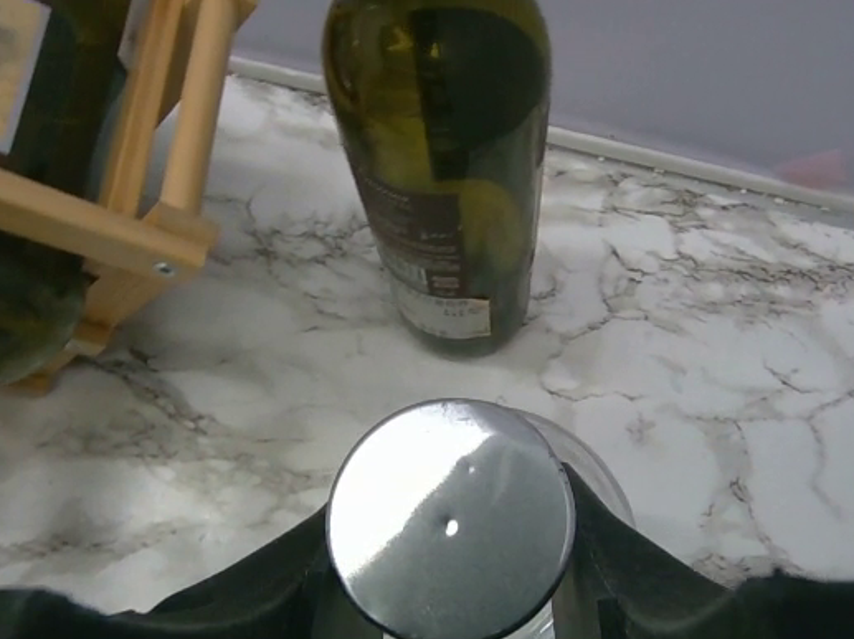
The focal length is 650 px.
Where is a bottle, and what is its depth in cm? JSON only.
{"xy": [438, 73], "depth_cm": 18.3}
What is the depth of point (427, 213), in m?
0.228
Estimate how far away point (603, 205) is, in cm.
40.0
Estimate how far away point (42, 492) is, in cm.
34.5
